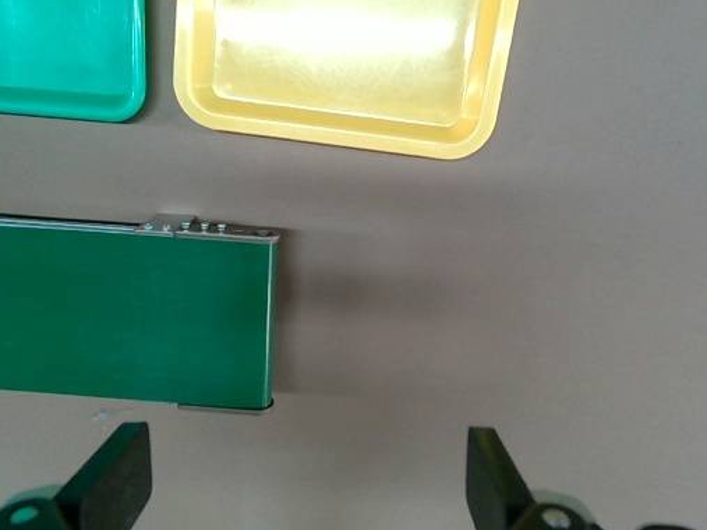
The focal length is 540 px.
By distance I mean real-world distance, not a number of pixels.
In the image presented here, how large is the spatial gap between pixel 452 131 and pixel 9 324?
410 mm

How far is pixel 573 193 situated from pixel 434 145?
139 mm

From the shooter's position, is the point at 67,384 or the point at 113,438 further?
the point at 67,384

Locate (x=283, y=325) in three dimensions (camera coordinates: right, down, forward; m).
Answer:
(-0.068, 0.058, 0.526)

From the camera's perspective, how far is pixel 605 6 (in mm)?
435

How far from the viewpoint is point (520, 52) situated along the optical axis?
447 mm

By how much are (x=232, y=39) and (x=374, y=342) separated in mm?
304

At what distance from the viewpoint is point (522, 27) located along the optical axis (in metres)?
0.44

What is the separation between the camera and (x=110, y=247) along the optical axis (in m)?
0.43

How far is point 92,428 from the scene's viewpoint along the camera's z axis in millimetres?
566

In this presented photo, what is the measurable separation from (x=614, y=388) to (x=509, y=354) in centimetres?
11.3

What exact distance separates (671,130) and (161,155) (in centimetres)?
45.1

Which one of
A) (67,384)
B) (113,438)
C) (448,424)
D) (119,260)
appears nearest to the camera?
(113,438)

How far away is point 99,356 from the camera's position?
0.46 m

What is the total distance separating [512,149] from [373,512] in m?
0.41

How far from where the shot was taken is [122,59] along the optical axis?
1.478 feet

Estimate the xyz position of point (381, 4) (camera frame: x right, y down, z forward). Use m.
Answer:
(0.023, -0.215, 0.436)

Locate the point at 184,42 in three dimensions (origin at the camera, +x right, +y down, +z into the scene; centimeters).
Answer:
(-13.5, -17.8, 42.3)

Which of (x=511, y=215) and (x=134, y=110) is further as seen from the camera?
(x=511, y=215)

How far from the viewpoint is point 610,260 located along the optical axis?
0.50m

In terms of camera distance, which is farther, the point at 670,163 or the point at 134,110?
the point at 670,163

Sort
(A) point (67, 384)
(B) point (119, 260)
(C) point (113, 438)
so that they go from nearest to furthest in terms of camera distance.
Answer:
(C) point (113, 438)
(B) point (119, 260)
(A) point (67, 384)

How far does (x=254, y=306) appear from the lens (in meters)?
0.45
